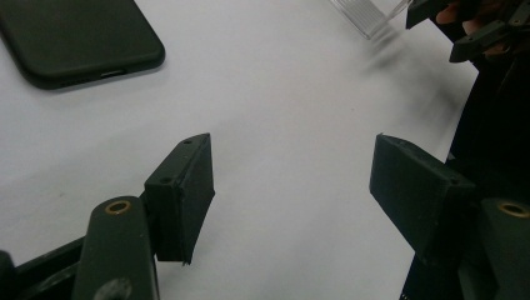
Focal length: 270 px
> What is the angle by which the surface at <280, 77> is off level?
0°
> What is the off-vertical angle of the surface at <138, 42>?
89°
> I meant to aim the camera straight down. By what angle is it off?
38°
